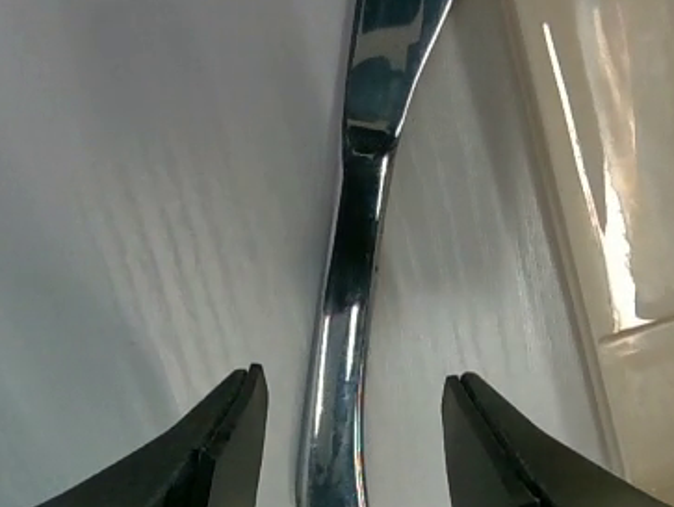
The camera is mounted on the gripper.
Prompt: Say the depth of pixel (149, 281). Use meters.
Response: 0.174 meters

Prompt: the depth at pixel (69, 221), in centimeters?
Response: 17.0 centimeters

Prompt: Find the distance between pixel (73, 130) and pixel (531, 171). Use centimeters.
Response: 10.0 centimeters

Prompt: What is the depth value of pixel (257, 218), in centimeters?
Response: 16.7 centimeters

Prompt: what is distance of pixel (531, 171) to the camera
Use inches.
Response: 6.2 inches

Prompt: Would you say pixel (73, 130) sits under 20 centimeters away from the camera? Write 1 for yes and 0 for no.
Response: 1

